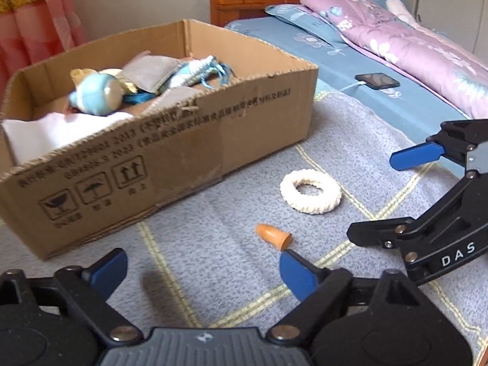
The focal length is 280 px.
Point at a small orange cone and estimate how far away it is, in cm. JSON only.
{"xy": [267, 233], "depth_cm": 17.7}
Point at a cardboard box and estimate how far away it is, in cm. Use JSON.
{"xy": [97, 185], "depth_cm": 15.7}
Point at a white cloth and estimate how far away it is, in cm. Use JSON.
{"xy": [32, 140], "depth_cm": 20.7}
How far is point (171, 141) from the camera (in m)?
0.167
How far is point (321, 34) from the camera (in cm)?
85.4
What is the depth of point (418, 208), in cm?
18.7
